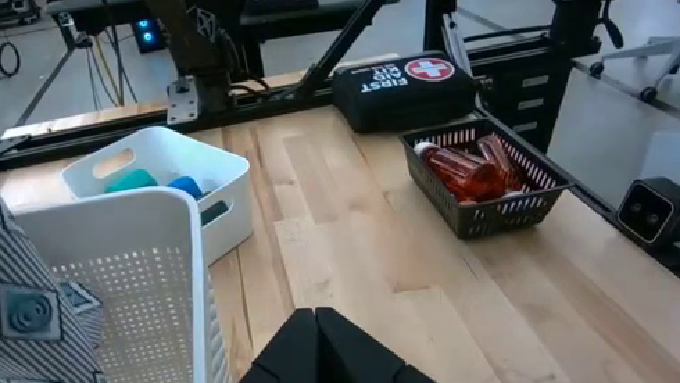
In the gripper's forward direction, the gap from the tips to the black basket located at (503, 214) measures 31.5 centimeters.
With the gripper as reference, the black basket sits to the right.
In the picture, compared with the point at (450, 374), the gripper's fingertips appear higher.
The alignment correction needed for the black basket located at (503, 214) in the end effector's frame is 20.7 centimeters to the right and 6.2 centimeters down.
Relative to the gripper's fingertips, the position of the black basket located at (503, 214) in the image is higher.
